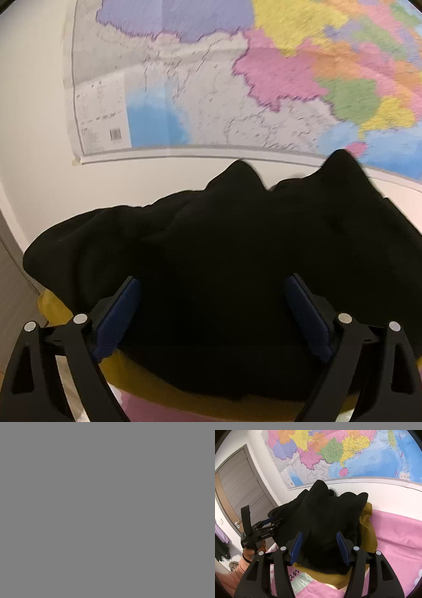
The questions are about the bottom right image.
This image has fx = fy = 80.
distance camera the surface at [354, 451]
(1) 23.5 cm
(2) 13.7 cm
(2)
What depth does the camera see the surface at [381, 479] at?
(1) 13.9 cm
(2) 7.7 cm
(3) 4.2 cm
(1)
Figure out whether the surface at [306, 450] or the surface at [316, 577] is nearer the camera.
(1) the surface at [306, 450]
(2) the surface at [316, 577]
(2)
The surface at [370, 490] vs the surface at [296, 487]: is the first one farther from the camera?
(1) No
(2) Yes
(1)
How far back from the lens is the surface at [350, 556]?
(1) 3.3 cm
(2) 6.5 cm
(2)
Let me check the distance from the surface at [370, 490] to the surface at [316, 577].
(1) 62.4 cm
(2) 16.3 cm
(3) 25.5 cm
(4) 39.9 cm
(3)
